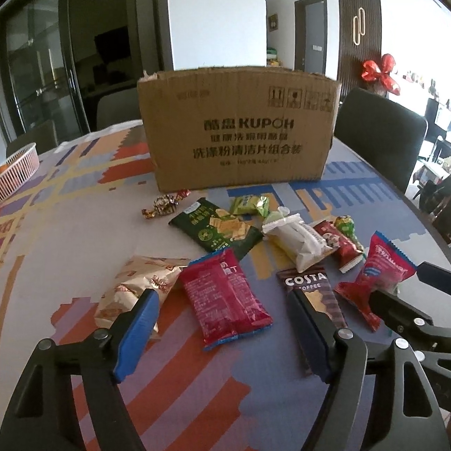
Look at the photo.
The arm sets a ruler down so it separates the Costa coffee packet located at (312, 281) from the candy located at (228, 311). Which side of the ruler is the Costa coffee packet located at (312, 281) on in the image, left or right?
Right.
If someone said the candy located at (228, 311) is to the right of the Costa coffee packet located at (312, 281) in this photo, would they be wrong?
Yes.
